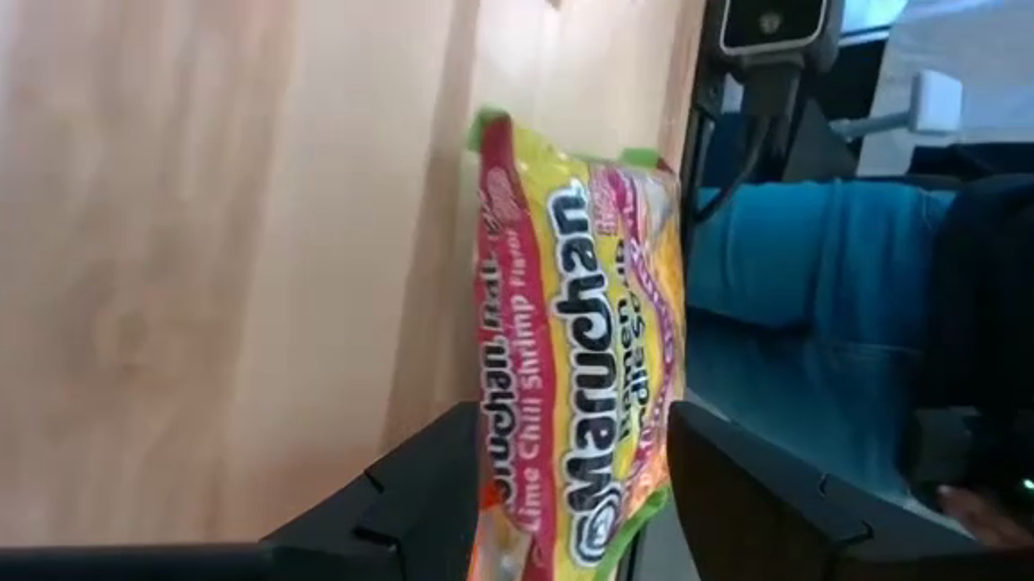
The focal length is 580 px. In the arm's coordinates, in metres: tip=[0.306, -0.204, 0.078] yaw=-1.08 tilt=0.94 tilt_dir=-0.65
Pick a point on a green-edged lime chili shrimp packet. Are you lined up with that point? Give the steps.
Green-edged lime chili shrimp packet: pixel (568, 359)
Where the gripper would land, going straight down: (360, 401)
Offset right in the image: about 0.025 m
Offset up in the image: about 0.011 m
Image right, in the arm's axes = (cos(yaw), sin(yaw)) = (cos(-1.08), sin(-1.08)) = (0.471, -0.882)
Image up, in the arm's axes = (-sin(yaw), cos(yaw)) = (0.882, 0.471)
Move = offset right * image right + offset up * image up = 0.025 * (0.471, -0.882) + 0.011 * (0.882, 0.471) = (0.021, -0.017) m
New position = tip + move = (0.306, -0.204) + (0.021, -0.017) = (0.327, -0.221) m
Distance to move = sqrt(0.021^2 + (-0.017)^2) = 0.027 m
Lined up (within 0.02 m)? 0.027 >= 0.02, so no
